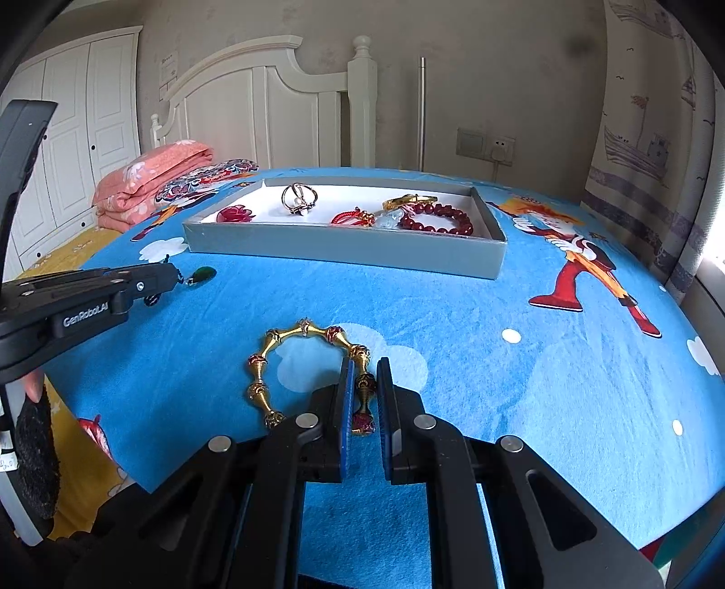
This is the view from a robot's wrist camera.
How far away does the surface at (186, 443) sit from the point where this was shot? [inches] ~3.8 inches
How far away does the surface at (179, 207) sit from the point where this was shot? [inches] ~15.7 inches
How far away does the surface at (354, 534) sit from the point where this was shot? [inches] ~2.9 inches
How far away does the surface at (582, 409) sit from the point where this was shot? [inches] ~4.2 inches
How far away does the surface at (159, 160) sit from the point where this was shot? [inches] ~32.9 inches
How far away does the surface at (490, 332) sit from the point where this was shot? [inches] ~6.2 inches
